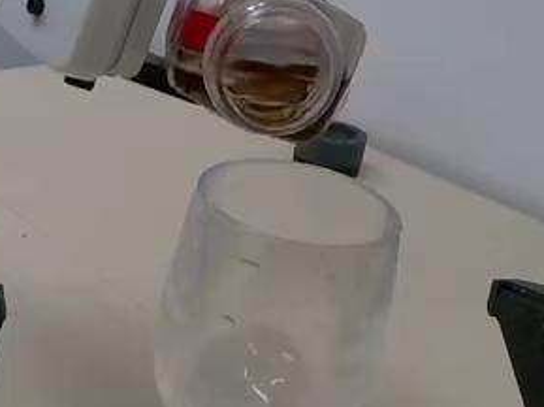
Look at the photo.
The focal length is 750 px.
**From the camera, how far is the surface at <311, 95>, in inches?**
8.9 in.

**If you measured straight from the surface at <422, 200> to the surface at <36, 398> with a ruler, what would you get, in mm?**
415 mm.

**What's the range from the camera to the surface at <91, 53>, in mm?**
205 mm.

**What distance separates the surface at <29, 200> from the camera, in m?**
0.527 m.

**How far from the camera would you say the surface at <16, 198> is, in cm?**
52.6 cm.

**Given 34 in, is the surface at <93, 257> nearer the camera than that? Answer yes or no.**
Yes.

